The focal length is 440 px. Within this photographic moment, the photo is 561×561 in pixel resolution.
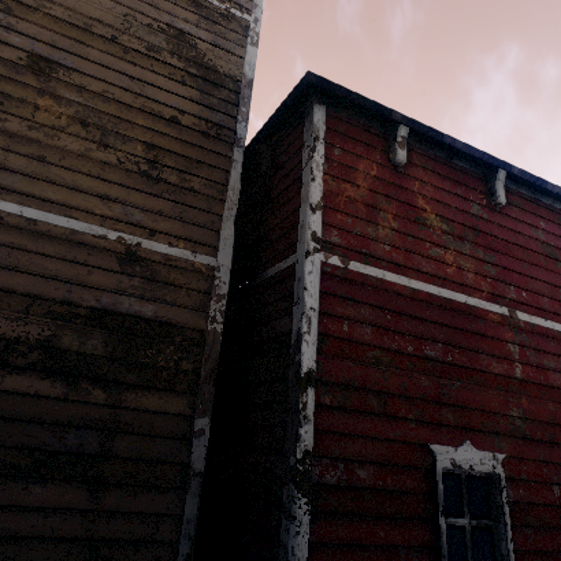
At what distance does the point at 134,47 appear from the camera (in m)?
5.21

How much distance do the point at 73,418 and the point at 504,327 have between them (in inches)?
197

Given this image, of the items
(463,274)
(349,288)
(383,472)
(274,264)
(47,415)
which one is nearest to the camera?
(47,415)

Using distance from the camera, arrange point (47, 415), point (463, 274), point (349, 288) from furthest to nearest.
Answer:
point (463, 274) > point (349, 288) > point (47, 415)

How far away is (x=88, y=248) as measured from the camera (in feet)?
14.2

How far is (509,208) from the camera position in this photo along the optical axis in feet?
21.6

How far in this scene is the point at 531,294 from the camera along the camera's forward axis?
623 cm

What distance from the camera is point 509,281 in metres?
6.06

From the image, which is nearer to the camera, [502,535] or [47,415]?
[47,415]

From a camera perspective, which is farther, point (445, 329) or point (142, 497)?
point (445, 329)

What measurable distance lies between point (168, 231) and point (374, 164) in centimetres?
263

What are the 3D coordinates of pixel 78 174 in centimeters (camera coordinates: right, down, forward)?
(-219, -115, 447)

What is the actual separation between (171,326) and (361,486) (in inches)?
91.9

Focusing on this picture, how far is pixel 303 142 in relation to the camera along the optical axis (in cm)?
520

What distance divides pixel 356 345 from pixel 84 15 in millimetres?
5066

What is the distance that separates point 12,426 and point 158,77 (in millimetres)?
4244

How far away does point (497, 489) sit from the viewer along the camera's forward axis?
4956mm

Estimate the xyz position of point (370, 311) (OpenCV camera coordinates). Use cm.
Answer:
(92, 31, 476)

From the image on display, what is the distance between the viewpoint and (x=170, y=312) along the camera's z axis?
4.60 meters

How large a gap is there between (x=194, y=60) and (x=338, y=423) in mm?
4800

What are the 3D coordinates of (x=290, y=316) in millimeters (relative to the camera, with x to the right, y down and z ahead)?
(86, 355, 4547)

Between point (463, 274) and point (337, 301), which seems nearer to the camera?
point (337, 301)

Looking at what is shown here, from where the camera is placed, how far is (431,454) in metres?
4.65
